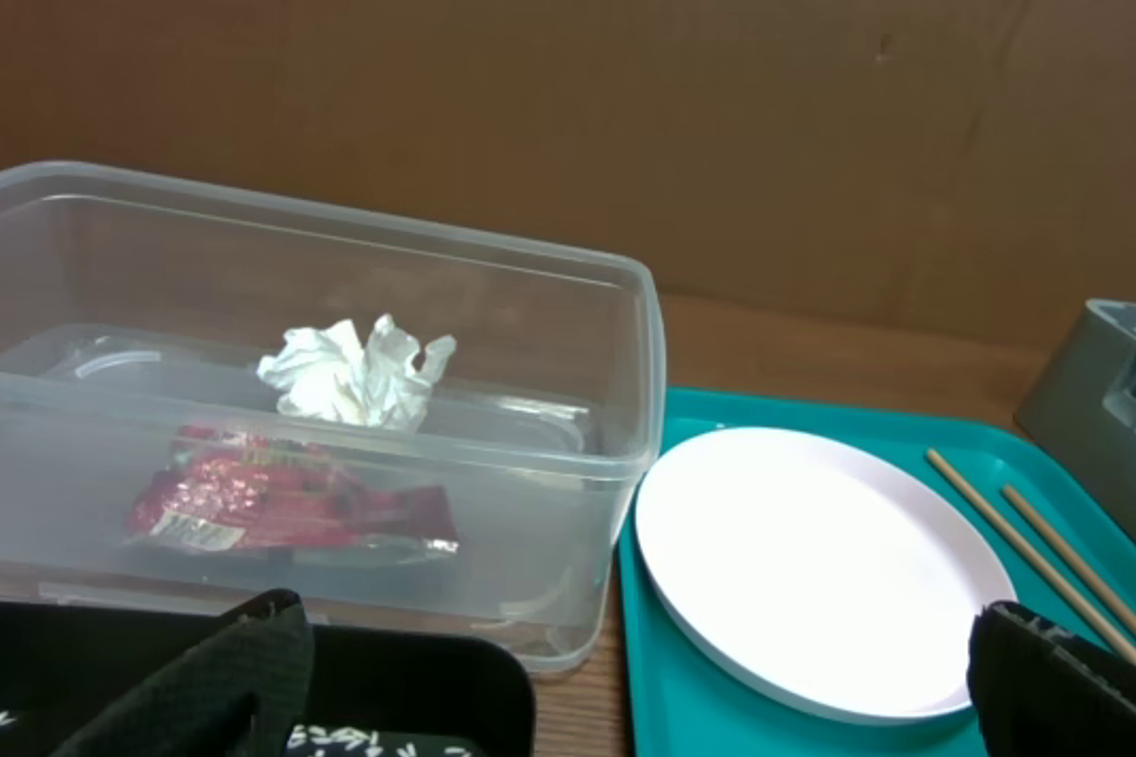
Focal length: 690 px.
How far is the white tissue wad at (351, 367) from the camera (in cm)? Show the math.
Real span: about 9.1 cm
Endpoints: (263, 357), (441, 378)
Span in pixels = sqrt((441 - 263)^2 + (378 - 357)^2) = 179 px
Depth = focal length * real span / span in pixels = 690 * 9.1 / 179 = 35.1 cm
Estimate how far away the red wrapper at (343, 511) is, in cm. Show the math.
Real span: about 10.8 cm
Endpoints: (151, 483), (452, 527)
Span in pixels = sqrt((452 - 151)^2 + (527 - 483)^2) = 304 px
Depth = focal length * real span / span in pixels = 690 * 10.8 / 304 = 24.5 cm
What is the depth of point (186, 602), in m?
0.253
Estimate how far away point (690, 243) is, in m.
0.602
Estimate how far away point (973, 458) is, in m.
0.468
